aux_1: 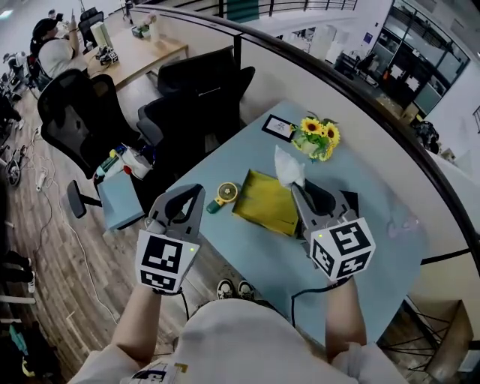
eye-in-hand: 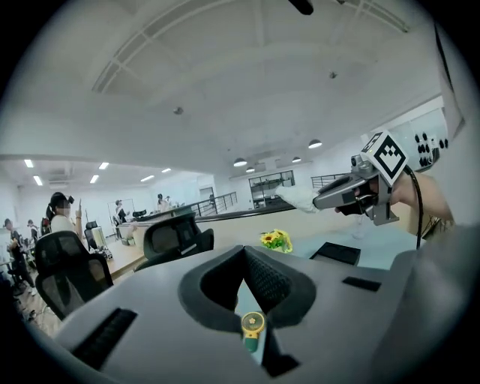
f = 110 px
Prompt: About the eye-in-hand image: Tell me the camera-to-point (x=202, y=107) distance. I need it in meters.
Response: 2.49

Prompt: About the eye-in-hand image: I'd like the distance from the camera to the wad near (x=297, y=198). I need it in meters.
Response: 0.21

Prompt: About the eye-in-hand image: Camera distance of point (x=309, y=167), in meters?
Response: 6.24

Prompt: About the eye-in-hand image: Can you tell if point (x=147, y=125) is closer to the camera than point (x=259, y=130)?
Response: yes

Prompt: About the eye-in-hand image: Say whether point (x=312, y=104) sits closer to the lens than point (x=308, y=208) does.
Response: no

